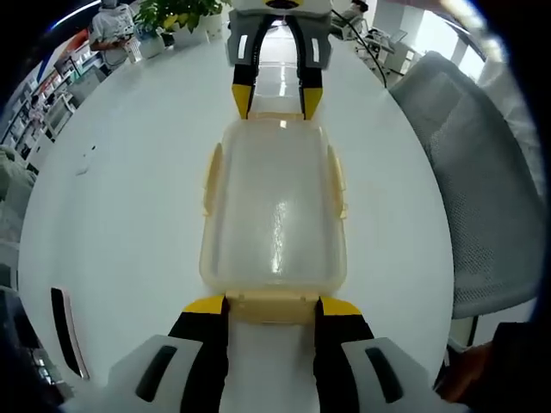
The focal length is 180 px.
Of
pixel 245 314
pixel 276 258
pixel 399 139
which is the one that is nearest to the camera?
pixel 245 314

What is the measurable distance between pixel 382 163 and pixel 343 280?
14.5cm

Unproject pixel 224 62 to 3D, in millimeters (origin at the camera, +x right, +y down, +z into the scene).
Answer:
(-107, -333, 291)

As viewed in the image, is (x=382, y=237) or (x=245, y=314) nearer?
(x=245, y=314)

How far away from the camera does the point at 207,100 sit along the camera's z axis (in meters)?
0.226

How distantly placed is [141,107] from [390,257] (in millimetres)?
450

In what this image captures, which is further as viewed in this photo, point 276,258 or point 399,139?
point 399,139

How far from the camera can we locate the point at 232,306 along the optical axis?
107mm

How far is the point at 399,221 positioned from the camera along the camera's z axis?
157mm

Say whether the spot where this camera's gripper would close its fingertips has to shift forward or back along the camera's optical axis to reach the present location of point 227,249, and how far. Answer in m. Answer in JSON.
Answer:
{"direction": "forward", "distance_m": 0.020}

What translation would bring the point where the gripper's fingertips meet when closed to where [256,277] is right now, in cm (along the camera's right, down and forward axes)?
(-1.0, 0.0, 1.1)

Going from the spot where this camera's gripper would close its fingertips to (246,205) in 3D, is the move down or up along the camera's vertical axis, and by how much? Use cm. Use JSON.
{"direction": "up", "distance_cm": 5.7}

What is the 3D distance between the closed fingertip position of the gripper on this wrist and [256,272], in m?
0.017

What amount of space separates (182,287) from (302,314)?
0.101 meters

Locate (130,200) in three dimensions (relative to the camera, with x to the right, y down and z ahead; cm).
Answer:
(-16.5, -1.5, 16.4)

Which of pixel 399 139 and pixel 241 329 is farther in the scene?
pixel 399 139

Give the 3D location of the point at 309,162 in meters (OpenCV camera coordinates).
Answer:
(0.036, -0.049, 0.169)

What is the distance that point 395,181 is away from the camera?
0.574 ft

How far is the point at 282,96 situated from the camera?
0.741ft

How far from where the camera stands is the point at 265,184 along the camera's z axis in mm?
159

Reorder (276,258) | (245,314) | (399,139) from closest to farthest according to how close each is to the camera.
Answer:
(245,314) → (276,258) → (399,139)

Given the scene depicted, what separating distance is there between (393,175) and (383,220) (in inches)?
2.55

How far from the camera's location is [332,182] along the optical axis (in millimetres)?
155

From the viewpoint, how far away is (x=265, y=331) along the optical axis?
0.402 feet

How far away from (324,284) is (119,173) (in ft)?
0.912

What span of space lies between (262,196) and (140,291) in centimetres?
15.0

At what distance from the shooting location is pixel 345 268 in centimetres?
14.1
